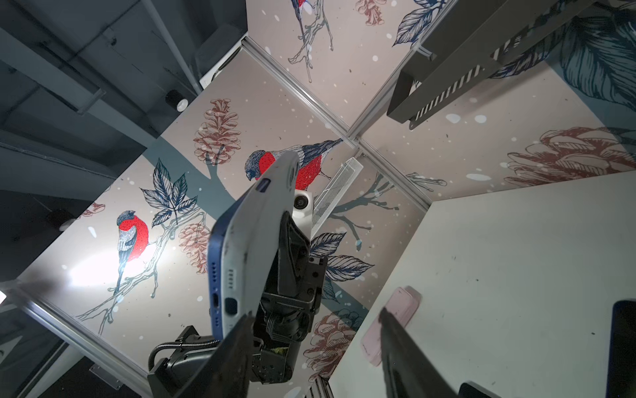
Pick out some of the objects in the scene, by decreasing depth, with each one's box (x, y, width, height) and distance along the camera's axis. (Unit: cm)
grey metal beam: [359, 138, 73, 75], 91.5 cm
grey metal beam: [0, 281, 152, 117], 65.1 cm
grey metal beam: [347, 0, 111, 140], 63.8 cm
pink plastic case: [361, 287, 58, 79], 61.7 cm
black object: [294, 195, 15, 15], 31.1 cm
black object: [387, 0, 207, 130], 27.1 cm
black object: [148, 212, 179, 186], 22.9 cm

